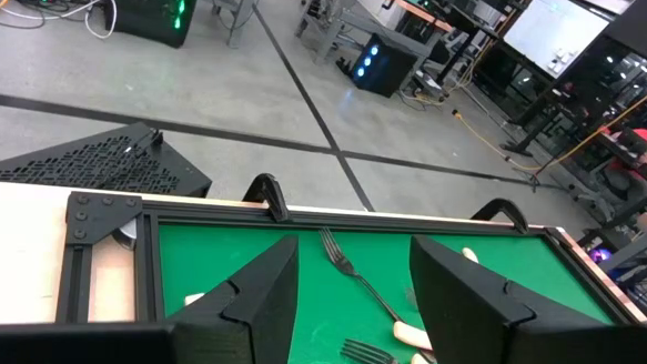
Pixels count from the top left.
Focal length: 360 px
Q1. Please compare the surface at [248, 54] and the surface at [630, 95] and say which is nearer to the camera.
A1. the surface at [248, 54]

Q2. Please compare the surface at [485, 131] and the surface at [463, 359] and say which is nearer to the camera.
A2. the surface at [463, 359]

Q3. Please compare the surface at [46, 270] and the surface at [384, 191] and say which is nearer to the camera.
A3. the surface at [46, 270]

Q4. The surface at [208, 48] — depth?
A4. 2.49 m

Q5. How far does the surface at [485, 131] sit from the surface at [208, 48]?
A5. 3.20 m

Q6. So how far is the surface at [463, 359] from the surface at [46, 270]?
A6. 0.34 m

